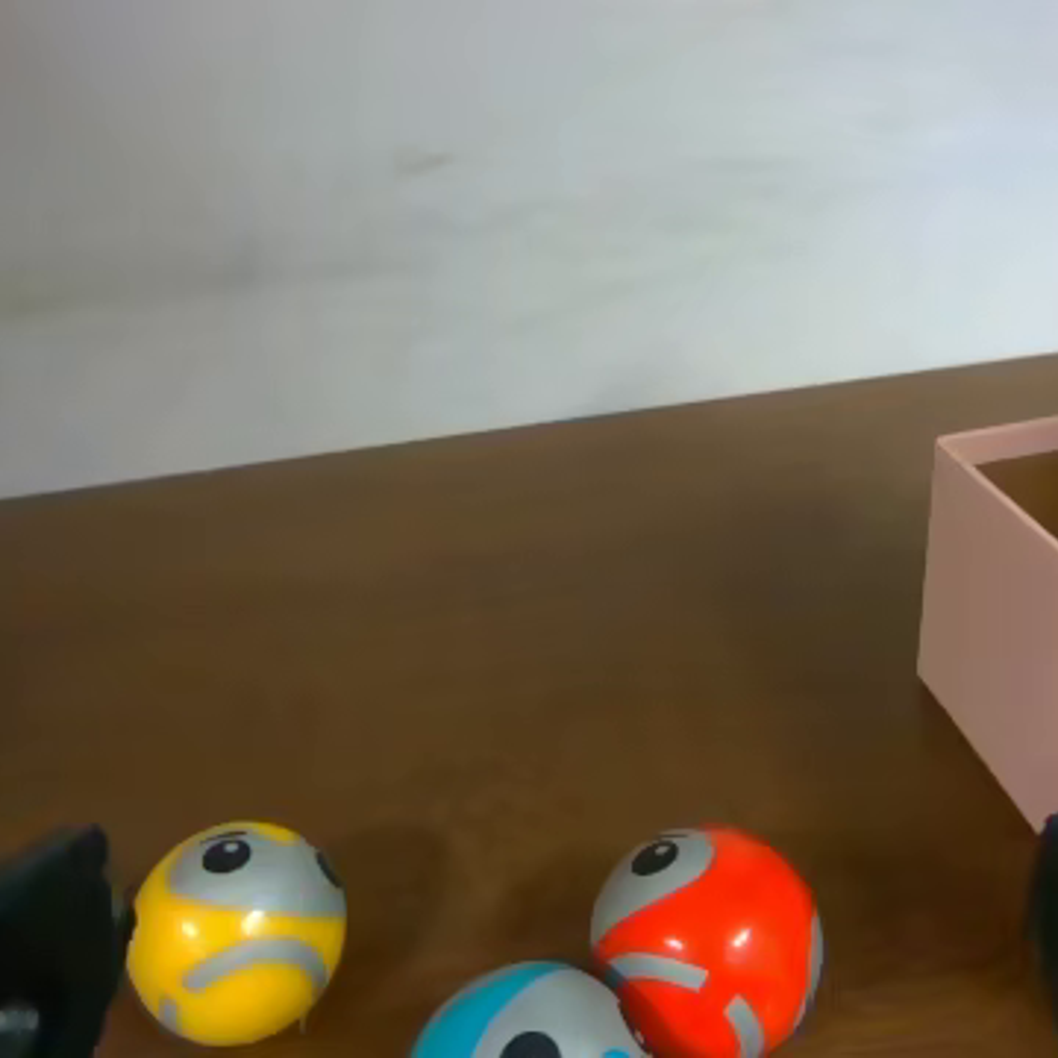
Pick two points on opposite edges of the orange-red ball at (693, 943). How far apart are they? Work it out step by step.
Actual size ≈ 5.6 cm
Opposite edges: (592, 943), (821, 943)
Size in the image = 821 − 592 = 229 px
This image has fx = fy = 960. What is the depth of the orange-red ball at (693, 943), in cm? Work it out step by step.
Distance = focal length × actual size / size in the image = 960 × 5.6 / 229 = 23.5 cm
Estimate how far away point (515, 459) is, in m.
0.590
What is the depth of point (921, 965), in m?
0.267
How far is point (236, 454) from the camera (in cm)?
62.4
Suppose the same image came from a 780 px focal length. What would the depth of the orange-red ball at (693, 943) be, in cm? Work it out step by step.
Distance = focal length × actual size / size in the image = 780 × 5.6 / 229 = 19.1 cm
